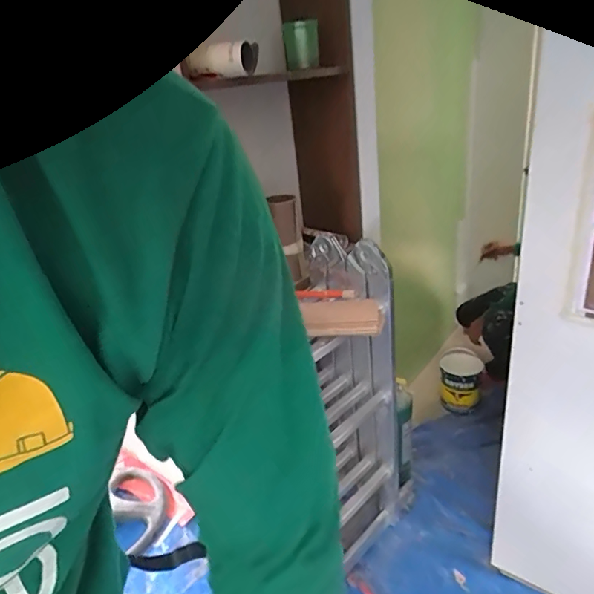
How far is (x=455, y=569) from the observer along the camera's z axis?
1.396m

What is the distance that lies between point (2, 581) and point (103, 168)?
0.708 feet

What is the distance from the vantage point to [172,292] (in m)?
0.206

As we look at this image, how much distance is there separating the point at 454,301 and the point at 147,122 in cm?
222.6

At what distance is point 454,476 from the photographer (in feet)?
5.475

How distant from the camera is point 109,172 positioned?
0.189m

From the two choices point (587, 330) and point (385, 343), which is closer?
point (587, 330)

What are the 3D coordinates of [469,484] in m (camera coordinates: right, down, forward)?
(0.598, 0.649, 1.607)

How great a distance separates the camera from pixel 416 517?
5.307 feet

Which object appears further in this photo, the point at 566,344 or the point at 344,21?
the point at 344,21

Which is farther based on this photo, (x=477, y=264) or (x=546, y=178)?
(x=477, y=264)

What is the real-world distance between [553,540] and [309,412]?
1.303 metres

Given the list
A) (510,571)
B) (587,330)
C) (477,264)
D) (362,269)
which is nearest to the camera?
(587,330)

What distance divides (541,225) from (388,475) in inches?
35.78

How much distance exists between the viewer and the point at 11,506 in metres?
0.208

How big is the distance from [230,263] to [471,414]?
191.0 centimetres

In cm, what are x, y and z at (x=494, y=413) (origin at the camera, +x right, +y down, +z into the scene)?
(76.0, 45.1, 178.9)

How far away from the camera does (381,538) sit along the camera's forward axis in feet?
5.016

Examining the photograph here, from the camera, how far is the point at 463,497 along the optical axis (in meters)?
1.581

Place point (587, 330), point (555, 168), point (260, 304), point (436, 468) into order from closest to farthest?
point (260, 304)
point (555, 168)
point (587, 330)
point (436, 468)

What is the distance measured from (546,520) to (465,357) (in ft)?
2.616

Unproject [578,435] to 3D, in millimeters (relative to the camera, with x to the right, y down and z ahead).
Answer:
(687, 337, 1131)

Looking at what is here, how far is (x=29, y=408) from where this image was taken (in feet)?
0.655
